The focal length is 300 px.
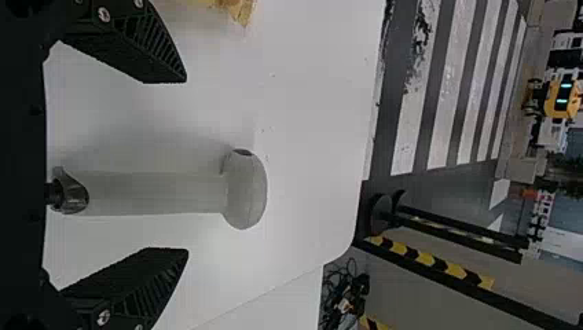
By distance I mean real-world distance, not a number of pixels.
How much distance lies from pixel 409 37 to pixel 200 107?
2.171 m

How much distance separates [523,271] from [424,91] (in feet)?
4.783

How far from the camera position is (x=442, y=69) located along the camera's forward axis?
262.5 centimetres

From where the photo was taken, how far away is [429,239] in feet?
7.273

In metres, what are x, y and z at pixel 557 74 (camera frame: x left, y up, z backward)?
(-5.834, 1.985, -6.613)

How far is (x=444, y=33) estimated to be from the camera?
8.282 feet

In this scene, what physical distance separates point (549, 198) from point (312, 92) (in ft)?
43.692

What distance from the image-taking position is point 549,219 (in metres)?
10.361

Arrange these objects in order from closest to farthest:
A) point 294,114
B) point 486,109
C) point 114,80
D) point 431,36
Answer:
1. point 114,80
2. point 294,114
3. point 431,36
4. point 486,109

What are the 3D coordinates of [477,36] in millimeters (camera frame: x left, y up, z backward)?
(-1936, 1359, -3156)

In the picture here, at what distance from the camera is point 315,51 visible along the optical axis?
0.369 m

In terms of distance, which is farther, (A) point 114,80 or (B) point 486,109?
(B) point 486,109

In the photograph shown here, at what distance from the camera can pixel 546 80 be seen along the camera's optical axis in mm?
6561

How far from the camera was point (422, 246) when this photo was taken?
2107mm

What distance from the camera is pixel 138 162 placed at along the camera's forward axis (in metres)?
0.244

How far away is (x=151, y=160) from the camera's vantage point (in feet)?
0.824

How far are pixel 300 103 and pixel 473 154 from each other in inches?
169.77

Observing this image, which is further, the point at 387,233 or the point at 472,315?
the point at 387,233

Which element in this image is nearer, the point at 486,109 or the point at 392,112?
the point at 392,112

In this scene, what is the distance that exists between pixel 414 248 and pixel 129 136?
2.166 m

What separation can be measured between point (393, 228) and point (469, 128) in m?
2.035

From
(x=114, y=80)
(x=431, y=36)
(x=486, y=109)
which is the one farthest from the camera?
(x=486, y=109)

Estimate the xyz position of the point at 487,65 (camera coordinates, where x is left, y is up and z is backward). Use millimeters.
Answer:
(-2340, 1206, -3624)
